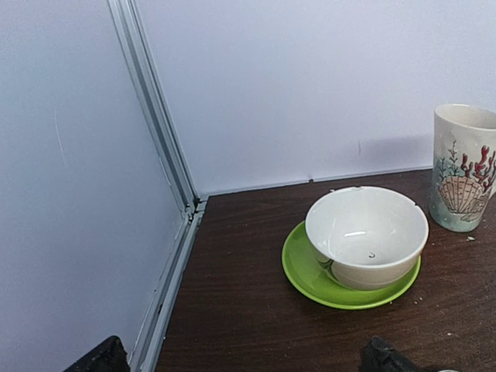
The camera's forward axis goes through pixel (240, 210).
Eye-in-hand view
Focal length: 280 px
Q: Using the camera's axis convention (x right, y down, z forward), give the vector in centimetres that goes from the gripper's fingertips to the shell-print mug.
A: [22.4, -13.0, 11.8]
